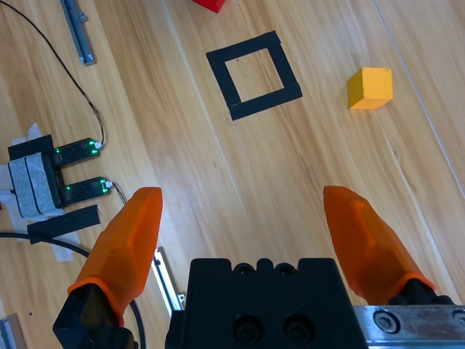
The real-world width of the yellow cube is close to 57 mm.
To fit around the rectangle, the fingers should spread 102 mm.
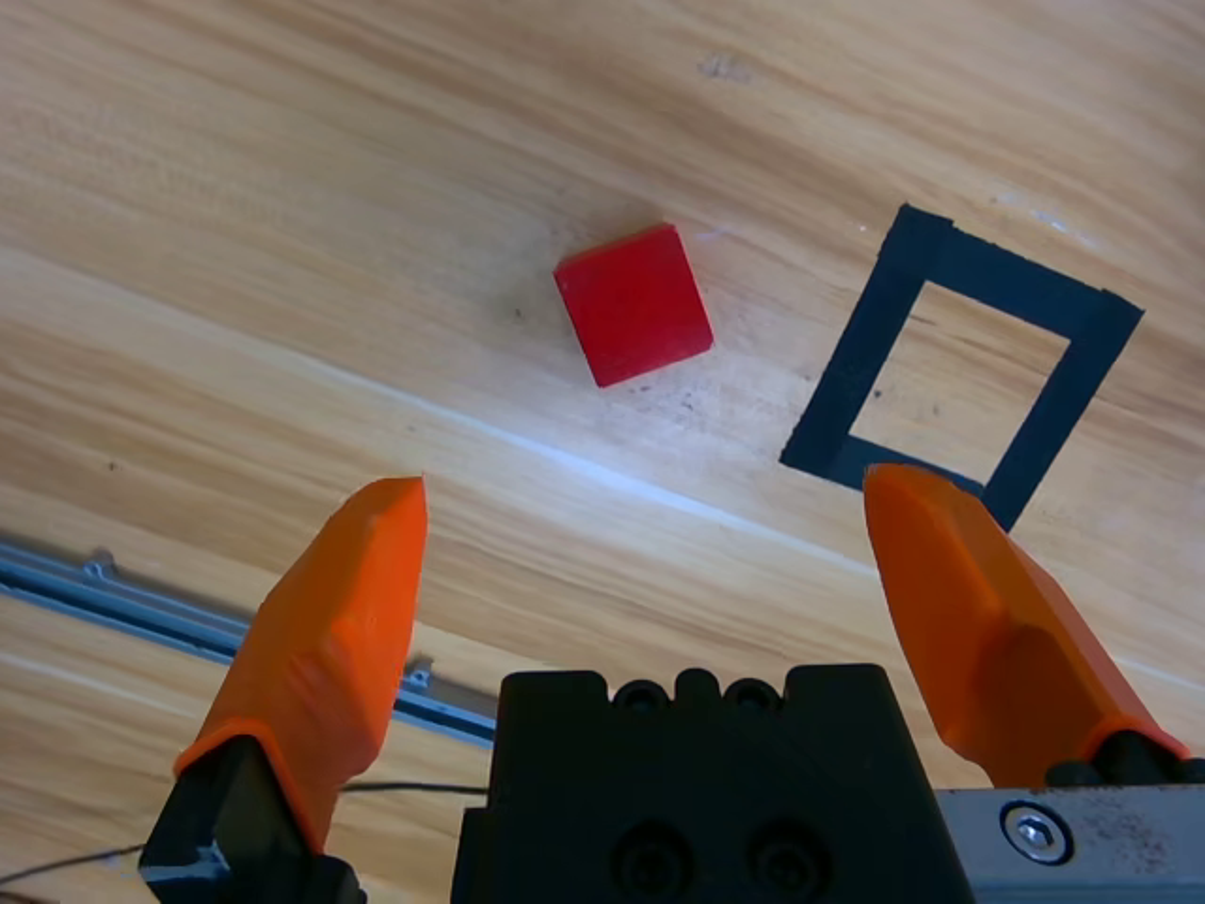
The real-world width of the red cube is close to 40 mm.
